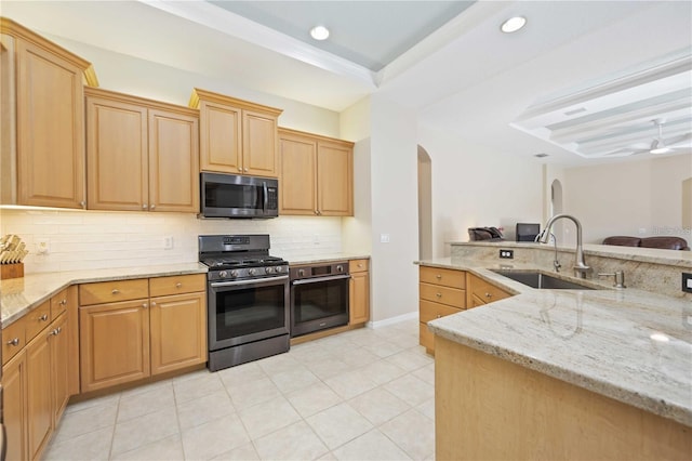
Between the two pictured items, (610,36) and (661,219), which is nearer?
(610,36)

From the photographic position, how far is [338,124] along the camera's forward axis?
404 cm

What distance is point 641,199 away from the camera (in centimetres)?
741

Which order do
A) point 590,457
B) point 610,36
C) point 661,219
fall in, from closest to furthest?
1. point 590,457
2. point 610,36
3. point 661,219

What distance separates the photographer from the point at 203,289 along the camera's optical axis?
2.49 m

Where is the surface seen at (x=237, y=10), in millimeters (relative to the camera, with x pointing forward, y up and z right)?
(2350, 1751, -865)

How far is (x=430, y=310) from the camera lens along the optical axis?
9.21 feet

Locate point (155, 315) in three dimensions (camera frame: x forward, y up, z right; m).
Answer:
(2.28, -0.65, -1.47)

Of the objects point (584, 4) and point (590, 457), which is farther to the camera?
point (584, 4)

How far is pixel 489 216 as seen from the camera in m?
6.15

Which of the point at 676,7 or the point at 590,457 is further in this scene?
the point at 676,7

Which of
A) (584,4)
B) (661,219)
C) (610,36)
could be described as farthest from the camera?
(661,219)

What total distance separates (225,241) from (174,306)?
2.91ft

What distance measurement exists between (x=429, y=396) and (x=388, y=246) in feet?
6.05

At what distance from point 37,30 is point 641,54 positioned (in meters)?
5.34

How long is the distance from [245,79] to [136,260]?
211cm

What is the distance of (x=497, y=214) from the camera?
637 cm

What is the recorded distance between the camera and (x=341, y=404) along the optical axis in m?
2.06

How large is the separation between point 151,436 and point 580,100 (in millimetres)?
5728

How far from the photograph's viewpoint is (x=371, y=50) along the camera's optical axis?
2.89 meters

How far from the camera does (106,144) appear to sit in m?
2.34

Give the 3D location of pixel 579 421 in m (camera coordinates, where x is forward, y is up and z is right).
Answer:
(0.75, -0.49, 0.59)

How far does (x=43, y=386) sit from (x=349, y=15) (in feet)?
10.3
